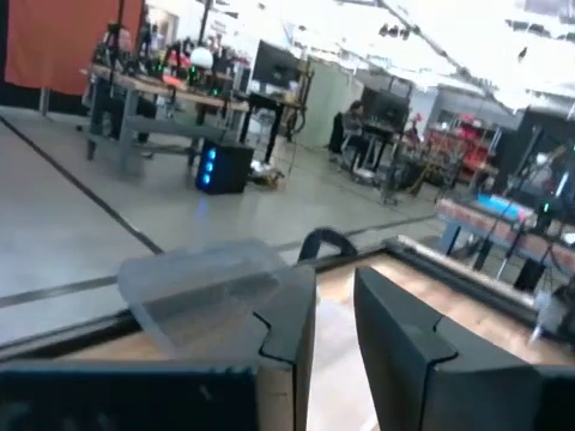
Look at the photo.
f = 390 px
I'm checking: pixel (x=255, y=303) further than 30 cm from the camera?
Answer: Yes.
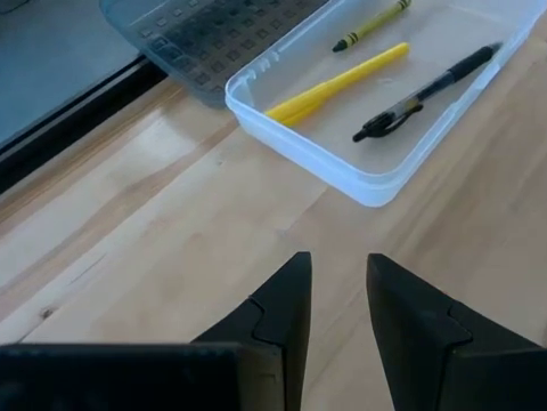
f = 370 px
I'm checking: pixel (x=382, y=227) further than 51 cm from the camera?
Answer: No.
